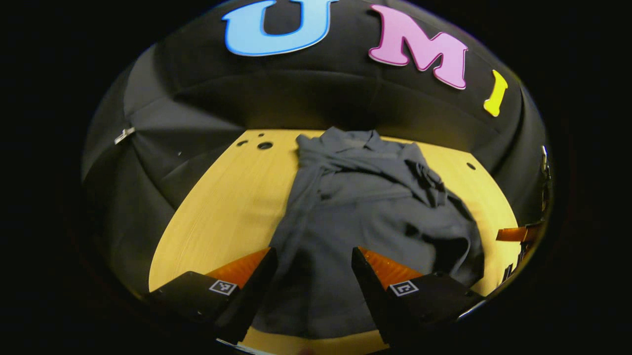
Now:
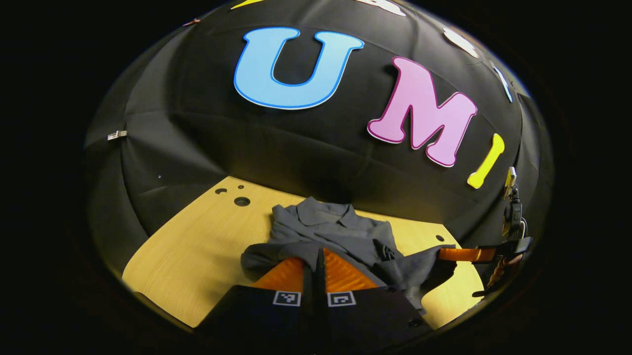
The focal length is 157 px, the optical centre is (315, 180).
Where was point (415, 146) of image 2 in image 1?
[422, 68]
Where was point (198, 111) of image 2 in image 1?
[200, 81]
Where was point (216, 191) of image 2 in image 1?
[238, 144]
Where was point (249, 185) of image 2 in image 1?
[268, 131]
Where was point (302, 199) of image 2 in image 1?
[324, 131]
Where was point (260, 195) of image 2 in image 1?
[281, 137]
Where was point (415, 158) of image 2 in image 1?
[426, 79]
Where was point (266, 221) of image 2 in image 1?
[293, 156]
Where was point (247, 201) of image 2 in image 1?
[269, 144]
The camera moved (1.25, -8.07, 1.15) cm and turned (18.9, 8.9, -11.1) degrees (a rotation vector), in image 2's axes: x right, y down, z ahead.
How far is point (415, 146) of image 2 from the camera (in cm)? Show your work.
In image 1: (422, 68)
Lens distortion: too large to triangulate
Estimated depth ≈ 37.5 cm
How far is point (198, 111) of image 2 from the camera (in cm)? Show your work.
In image 1: (200, 81)
Lens distortion: too large to triangulate
Estimated depth ≈ 36.3 cm
